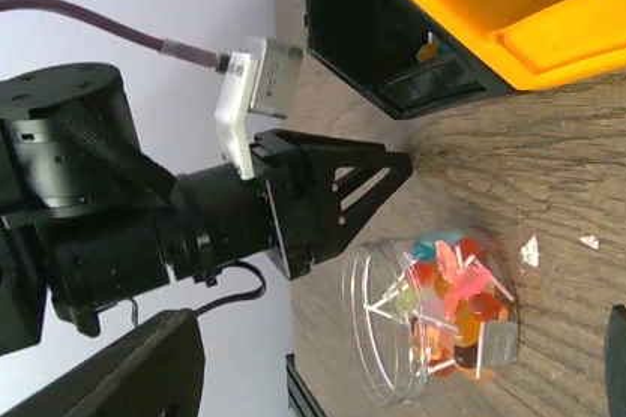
1. For the jar, what's the left/right correction for the gripper?
right 0.6 inches
2. How far must the jaws travel forward to reach the level of the jar?
1) 11.2 inches
2) 6.5 inches
2
